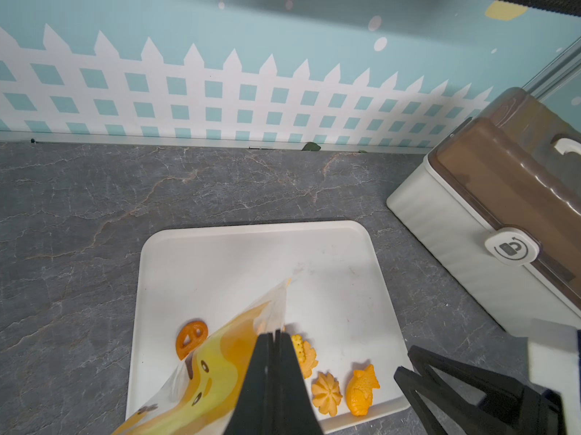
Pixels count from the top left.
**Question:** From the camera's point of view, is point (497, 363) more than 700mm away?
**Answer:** No

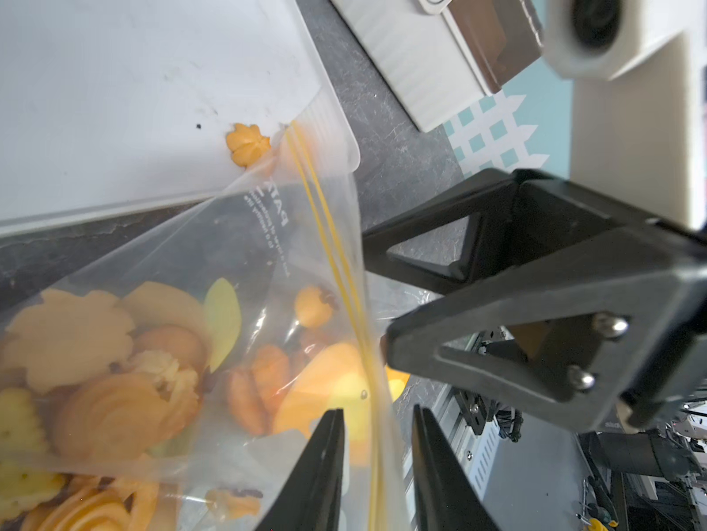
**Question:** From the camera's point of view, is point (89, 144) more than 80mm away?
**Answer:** Yes

